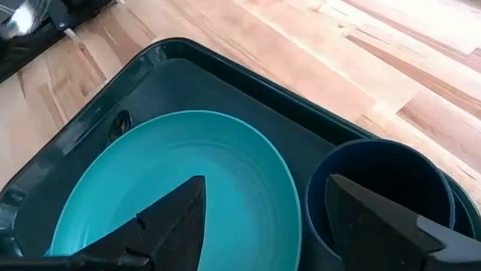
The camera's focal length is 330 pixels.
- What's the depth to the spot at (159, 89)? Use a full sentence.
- In this image, the depth of the spot at (159, 89) is roughly 17.1 inches.
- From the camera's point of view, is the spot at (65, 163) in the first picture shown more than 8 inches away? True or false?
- true
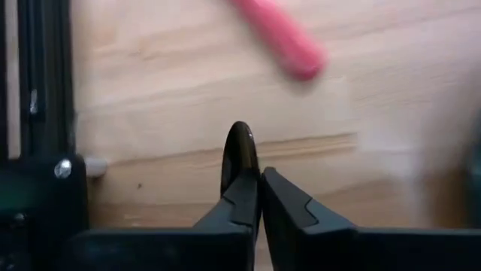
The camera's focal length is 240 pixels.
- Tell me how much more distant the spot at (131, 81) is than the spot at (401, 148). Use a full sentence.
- The camera's distance to the spot at (131, 81) is greater than its distance to the spot at (401, 148) by 1.0 inches.
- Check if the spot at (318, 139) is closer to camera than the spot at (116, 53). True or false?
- true
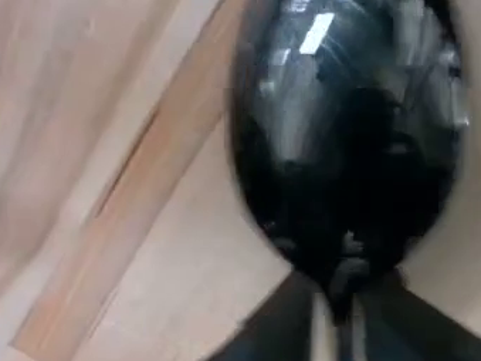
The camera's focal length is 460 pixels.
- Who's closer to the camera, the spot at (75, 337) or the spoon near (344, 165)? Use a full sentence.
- Of the spot at (75, 337) and the spoon near (344, 165), the camera is closer to the spoon near (344, 165).
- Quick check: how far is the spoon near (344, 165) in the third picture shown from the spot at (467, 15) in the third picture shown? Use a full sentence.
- A string stretched from the spoon near (344, 165) in the third picture shown to the spot at (467, 15) in the third picture shown would measure 1.6 inches.
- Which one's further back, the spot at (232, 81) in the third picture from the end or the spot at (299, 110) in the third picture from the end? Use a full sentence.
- Out of the spot at (232, 81) in the third picture from the end and the spot at (299, 110) in the third picture from the end, the one further from the camera is the spot at (232, 81) in the third picture from the end.
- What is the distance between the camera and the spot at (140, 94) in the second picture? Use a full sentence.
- The spot at (140, 94) in the second picture lies at roughly 6.1 inches from the camera.
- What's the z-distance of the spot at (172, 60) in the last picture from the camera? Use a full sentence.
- The depth of the spot at (172, 60) in the last picture is 3.9 inches.
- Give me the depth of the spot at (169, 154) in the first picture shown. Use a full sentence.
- The distance from the camera to the spot at (169, 154) in the first picture shown comes out to 14.3 inches.
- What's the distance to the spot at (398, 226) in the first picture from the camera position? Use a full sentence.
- The spot at (398, 226) in the first picture is at a depth of 2.7 inches.
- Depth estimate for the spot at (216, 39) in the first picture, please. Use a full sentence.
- The depth of the spot at (216, 39) in the first picture is 17.9 inches.
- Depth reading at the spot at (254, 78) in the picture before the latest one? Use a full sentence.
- Seen from the camera, the spot at (254, 78) in the picture before the latest one lies at a depth of 5.7 inches.
